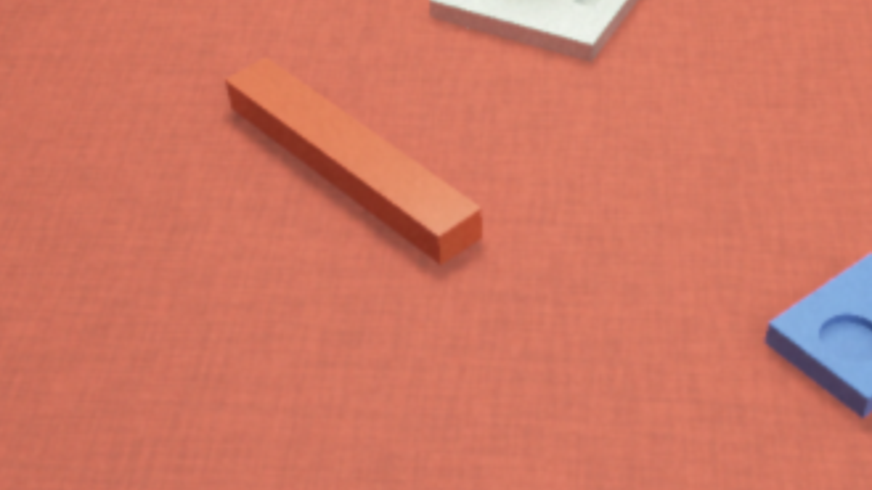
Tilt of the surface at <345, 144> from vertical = 89 deg
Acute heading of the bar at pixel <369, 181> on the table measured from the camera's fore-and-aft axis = 39 deg
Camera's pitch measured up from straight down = 46 deg
